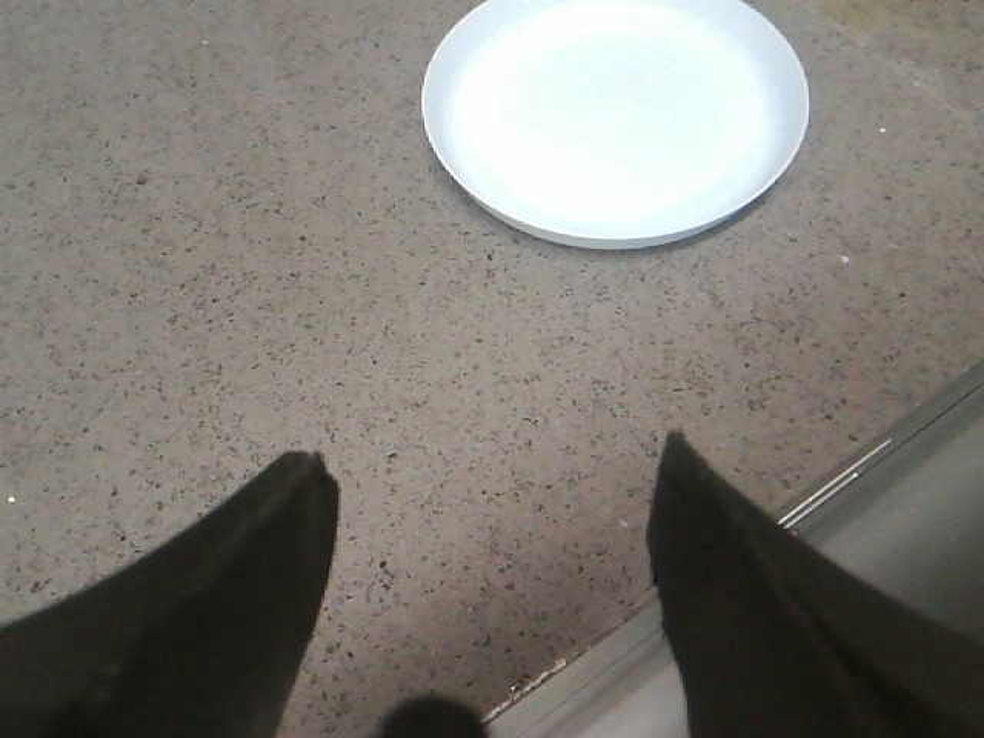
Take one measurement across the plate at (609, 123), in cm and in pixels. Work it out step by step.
Actual span ≈ 17.7 cm
Opposite edges: (425, 124), (806, 124)
Span in pixels = 806 - 425 = 381 px
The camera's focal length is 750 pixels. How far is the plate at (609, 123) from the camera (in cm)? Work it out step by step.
Distance = focal length × actual span / span in pixels = 750 × 17.7 / 381 = 34.8 cm
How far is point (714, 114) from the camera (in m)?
0.374
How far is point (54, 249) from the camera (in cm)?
36.0
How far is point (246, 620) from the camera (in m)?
0.088
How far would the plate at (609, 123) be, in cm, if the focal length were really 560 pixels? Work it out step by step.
Distance = focal length × actual span / span in pixels = 560 × 17.7 / 381 = 26.0 cm
